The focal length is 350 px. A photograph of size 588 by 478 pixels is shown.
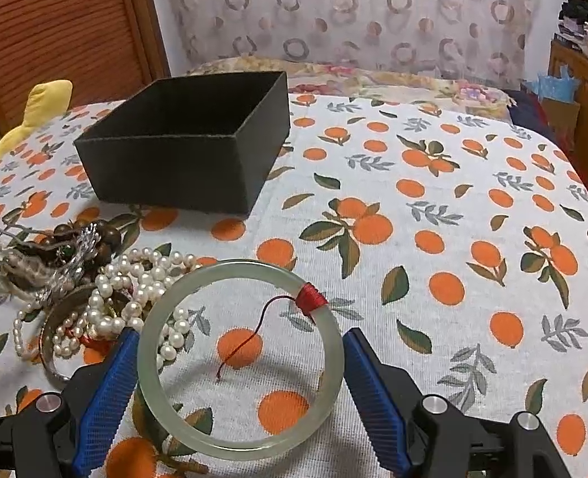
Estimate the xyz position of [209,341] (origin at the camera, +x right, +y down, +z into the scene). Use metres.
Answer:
(-0.039, 0.049, 0.157)

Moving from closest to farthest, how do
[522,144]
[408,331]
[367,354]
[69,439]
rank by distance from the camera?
[69,439] → [367,354] → [408,331] → [522,144]

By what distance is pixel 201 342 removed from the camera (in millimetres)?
156

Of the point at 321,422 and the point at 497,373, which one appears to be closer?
the point at 321,422

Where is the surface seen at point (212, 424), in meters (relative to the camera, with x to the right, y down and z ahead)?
(-0.031, 0.077, 0.127)

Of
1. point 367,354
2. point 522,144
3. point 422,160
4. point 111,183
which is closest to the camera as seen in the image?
point 367,354

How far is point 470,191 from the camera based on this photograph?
234 mm

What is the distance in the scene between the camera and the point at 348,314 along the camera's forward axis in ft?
0.544

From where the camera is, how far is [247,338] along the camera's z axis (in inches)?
6.21

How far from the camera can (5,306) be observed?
16.9 centimetres

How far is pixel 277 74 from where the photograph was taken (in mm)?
269

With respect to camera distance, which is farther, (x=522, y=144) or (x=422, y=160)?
(x=522, y=144)

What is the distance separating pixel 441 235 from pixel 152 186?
191 millimetres

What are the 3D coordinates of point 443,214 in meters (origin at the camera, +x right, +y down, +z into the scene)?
(0.099, -0.016, 0.216)

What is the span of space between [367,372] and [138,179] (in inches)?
7.66

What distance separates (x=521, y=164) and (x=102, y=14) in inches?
51.22

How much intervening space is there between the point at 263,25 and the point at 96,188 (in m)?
2.055

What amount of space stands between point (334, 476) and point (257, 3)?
2.239 metres

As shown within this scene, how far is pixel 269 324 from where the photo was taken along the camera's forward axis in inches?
6.42

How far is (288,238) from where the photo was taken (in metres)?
0.206

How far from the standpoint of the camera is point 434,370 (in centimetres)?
14.1

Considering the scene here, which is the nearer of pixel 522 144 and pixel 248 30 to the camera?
pixel 522 144
